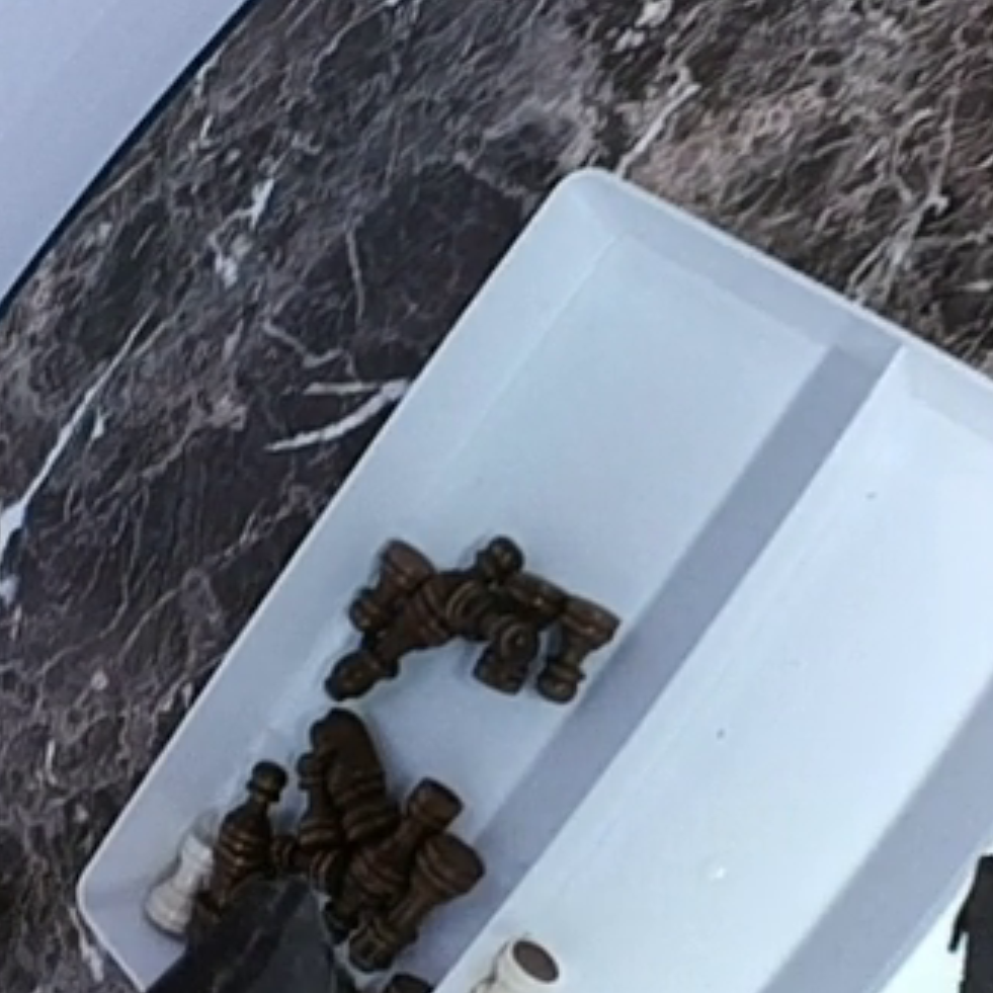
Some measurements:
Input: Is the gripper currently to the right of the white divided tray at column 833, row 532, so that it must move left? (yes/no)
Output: No.
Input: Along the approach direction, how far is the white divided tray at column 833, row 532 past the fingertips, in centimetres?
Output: 16.0
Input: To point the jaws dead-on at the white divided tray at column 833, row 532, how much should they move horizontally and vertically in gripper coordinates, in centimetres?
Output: right by 5.1, down by 5.4
